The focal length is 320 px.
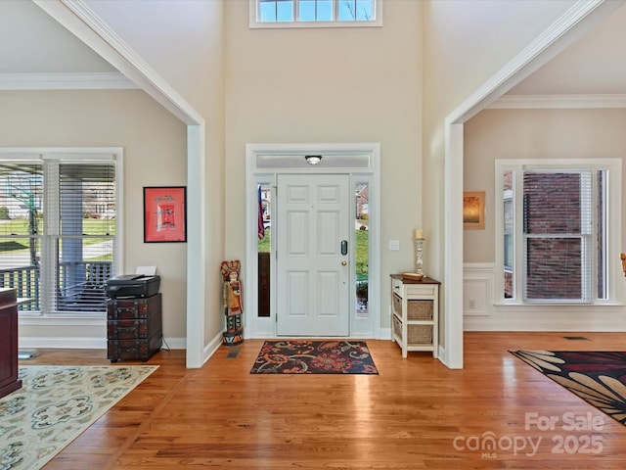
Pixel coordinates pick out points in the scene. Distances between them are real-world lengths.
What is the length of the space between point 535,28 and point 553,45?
192 millimetres

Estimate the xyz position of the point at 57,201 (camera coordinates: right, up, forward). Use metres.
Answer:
(-3.06, 0.40, 3.87)

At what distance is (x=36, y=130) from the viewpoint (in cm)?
384

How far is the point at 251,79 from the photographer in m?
4.18

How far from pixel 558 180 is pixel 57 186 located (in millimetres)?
6540

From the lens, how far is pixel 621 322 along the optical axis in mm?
4414

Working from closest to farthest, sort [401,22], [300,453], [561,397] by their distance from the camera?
[300,453] < [561,397] < [401,22]

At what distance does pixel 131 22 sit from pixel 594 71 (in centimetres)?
477

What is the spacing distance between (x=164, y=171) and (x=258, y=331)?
231 centimetres

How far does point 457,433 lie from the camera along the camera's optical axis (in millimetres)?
2213

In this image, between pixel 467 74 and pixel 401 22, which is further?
pixel 401 22

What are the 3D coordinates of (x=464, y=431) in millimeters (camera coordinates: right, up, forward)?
(1044, -1354, 2230)

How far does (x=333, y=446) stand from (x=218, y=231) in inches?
106

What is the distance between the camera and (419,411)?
2.48 meters

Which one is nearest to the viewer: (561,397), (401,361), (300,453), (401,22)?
(300,453)

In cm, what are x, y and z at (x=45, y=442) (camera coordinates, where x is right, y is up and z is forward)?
(-176, -136, 212)

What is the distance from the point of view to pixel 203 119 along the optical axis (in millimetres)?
3443

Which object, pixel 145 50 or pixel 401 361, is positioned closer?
pixel 145 50

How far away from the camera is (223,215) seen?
4.17 meters

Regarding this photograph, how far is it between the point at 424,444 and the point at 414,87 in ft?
12.7

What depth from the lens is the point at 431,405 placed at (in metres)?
2.56

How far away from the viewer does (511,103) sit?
4.42 metres

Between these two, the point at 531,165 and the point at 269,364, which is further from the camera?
the point at 531,165
